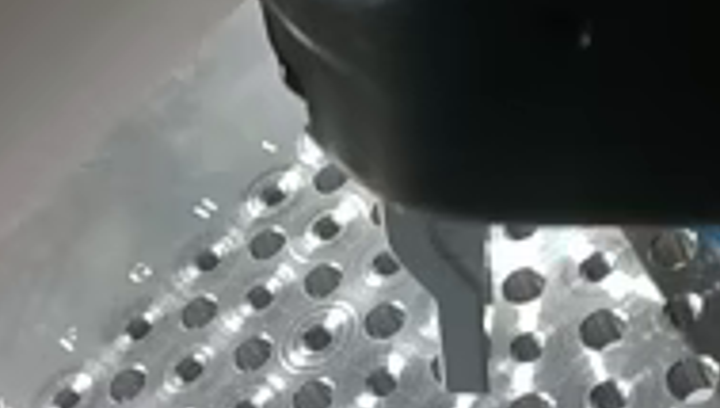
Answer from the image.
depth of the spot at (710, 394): 0.177 metres
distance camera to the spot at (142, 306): 0.253 metres
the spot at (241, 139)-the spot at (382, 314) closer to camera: the spot at (382, 314)
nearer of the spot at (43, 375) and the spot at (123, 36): the spot at (43, 375)
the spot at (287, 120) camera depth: 0.272 metres
